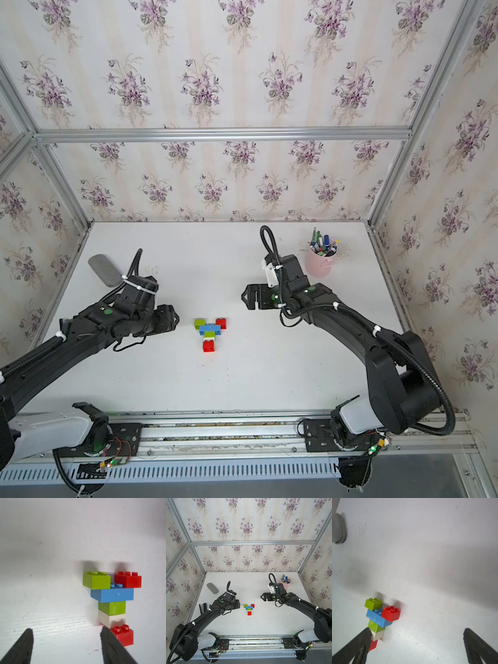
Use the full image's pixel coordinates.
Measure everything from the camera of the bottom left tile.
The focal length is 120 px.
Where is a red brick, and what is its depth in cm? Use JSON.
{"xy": [124, 636], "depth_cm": 18.2}
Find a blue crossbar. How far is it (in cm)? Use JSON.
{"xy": [111, 594], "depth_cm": 18.0}
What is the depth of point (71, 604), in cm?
19.5
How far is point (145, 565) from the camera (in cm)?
24.1
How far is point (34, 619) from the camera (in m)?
0.178
